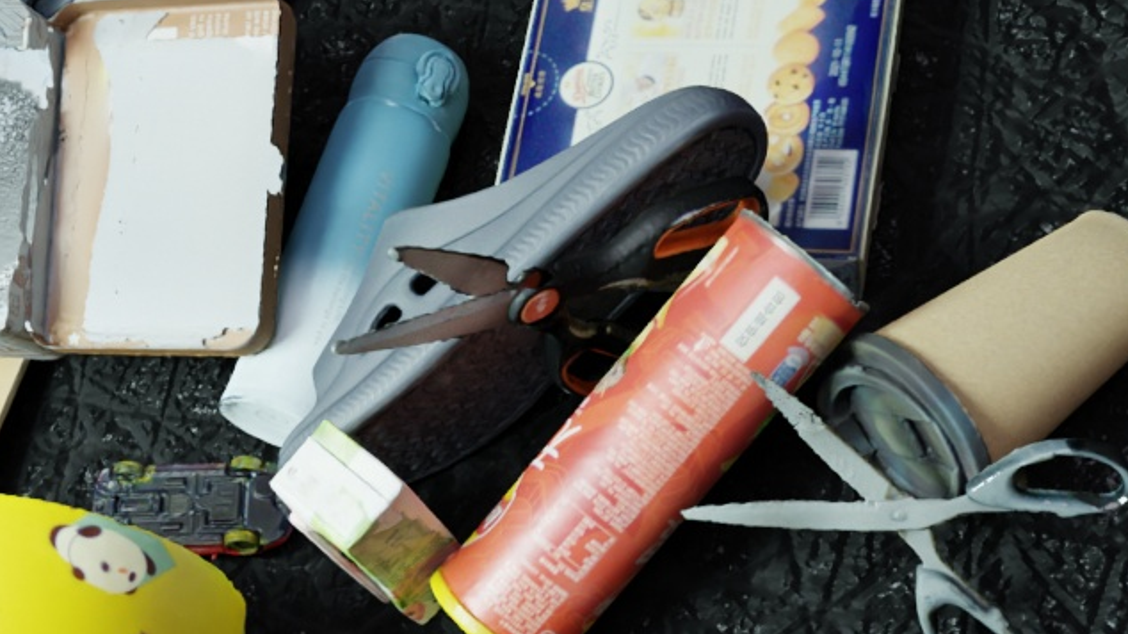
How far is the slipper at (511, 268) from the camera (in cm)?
75.6
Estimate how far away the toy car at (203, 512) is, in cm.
82.7
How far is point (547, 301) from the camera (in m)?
0.696
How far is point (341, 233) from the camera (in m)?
0.799
